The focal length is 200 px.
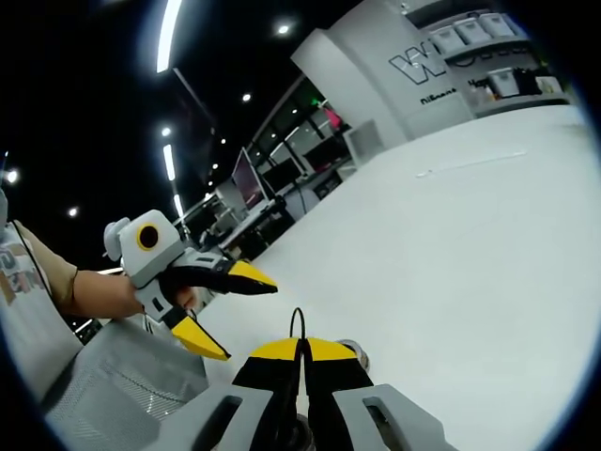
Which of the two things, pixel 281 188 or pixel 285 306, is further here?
pixel 281 188

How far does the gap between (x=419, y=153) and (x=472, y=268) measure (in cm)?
59.0

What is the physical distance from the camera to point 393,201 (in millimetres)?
371

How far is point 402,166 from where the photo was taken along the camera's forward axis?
21.49 inches

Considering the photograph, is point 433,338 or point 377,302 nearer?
point 433,338

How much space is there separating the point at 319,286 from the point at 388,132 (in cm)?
219.7

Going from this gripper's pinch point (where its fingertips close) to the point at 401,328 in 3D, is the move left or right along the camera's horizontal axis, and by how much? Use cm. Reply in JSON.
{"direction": "right", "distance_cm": 8.1}

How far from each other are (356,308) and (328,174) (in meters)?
2.02

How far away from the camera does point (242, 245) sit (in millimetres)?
3371

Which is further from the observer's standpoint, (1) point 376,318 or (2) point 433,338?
(1) point 376,318

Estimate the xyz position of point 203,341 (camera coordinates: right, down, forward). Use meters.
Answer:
(-0.073, 0.075, 0.118)

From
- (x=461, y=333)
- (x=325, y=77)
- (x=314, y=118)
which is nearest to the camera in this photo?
(x=461, y=333)

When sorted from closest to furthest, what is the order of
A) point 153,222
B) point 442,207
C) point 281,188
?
1. point 153,222
2. point 442,207
3. point 281,188

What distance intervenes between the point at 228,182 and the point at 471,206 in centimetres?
484.1

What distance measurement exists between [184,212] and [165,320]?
4.96 m

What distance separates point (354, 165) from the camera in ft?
5.64

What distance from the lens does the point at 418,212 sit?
27.9 cm

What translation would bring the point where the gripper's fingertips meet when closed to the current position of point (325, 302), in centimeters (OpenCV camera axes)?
(2.4, 1.9, 11.8)

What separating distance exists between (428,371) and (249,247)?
130.03 inches

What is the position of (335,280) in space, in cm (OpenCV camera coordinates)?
(4.6, 5.9, 27.2)

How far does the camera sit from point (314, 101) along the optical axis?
280.7cm

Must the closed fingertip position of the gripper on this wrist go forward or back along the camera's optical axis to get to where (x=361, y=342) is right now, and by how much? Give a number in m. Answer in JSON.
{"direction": "forward", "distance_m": 0.034}

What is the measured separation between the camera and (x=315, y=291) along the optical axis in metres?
0.28

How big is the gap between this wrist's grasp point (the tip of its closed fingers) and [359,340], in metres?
0.07

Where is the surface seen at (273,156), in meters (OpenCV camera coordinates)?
(-0.652, -1.817, 4.097)

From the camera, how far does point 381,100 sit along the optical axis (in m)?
1.60

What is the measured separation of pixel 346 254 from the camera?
1.044 ft
